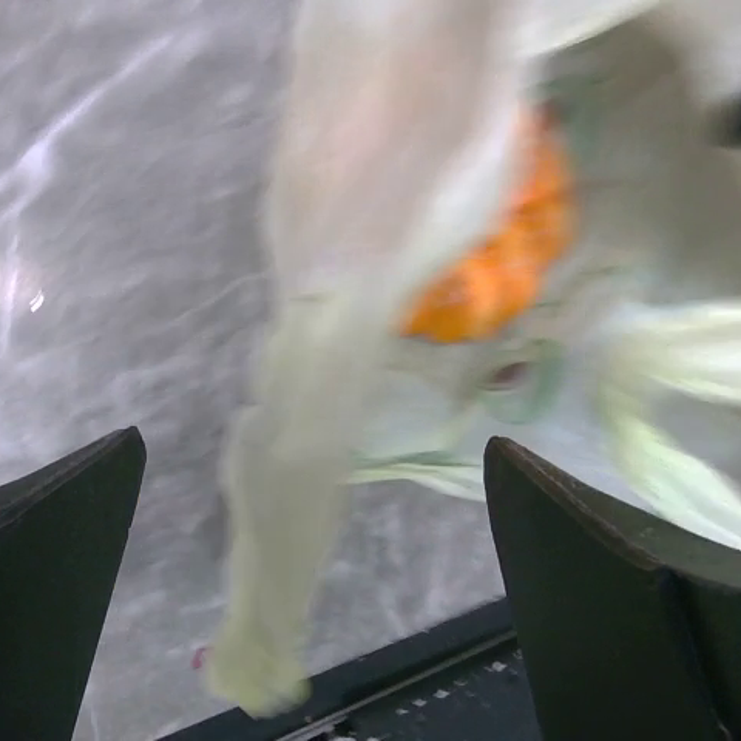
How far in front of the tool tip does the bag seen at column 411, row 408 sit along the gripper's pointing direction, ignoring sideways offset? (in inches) 4.2 inches.
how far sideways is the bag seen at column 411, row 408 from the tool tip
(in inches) Right 1.7 inches.
